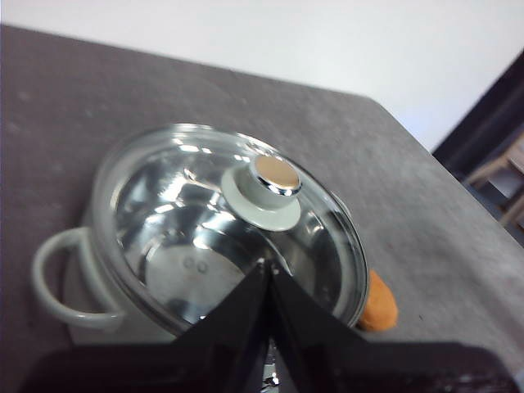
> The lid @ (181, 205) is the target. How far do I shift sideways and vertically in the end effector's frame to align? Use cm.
left 9.1 centimeters, down 7.3 centimeters
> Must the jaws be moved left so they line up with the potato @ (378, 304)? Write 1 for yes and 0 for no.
0
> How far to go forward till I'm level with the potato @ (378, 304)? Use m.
0.282 meters
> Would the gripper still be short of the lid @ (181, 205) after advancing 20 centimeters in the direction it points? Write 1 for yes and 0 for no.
1
